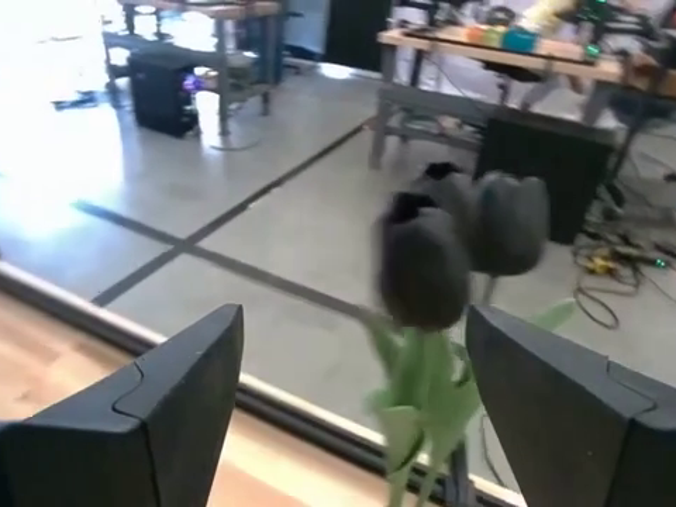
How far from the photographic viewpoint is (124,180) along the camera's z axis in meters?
2.679

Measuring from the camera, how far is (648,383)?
70 mm

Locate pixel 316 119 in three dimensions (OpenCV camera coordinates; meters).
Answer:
(-0.186, -1.127, 3.822)

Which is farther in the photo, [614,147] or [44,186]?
[44,186]

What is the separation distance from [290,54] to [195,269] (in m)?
3.748

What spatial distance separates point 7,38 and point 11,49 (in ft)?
0.305

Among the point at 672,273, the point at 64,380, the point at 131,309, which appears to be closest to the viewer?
the point at 64,380

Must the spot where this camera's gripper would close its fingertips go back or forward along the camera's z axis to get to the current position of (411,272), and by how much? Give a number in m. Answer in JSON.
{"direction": "forward", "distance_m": 0.031}

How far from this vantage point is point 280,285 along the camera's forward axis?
2.001 metres

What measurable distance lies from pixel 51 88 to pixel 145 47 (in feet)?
3.823

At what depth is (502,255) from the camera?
0.181 meters

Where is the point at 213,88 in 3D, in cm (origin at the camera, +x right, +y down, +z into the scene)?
(-92.0, -121.9, 332.4)

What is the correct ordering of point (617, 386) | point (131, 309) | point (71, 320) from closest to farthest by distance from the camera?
point (617, 386) < point (71, 320) < point (131, 309)

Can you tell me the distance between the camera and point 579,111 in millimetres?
2714

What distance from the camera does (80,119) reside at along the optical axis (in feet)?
11.325

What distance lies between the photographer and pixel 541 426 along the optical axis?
8.0cm

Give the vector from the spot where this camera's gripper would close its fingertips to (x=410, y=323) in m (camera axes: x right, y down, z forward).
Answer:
(0.017, 0.005, 0.042)

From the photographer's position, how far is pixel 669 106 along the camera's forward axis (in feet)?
9.278

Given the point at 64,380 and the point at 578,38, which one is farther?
the point at 578,38

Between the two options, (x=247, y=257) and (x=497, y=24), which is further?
(x=497, y=24)

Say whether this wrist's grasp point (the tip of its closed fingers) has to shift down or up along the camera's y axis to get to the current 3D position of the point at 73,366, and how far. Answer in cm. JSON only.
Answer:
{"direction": "down", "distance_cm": 10.6}

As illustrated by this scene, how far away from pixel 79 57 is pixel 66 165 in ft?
6.438

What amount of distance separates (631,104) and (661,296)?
1207 millimetres

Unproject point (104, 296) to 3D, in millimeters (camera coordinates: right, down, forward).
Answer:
(-959, 176, 1845)

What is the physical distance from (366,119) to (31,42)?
3.086m

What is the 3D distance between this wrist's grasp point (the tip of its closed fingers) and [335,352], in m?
1.634

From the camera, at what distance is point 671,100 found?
280.4cm
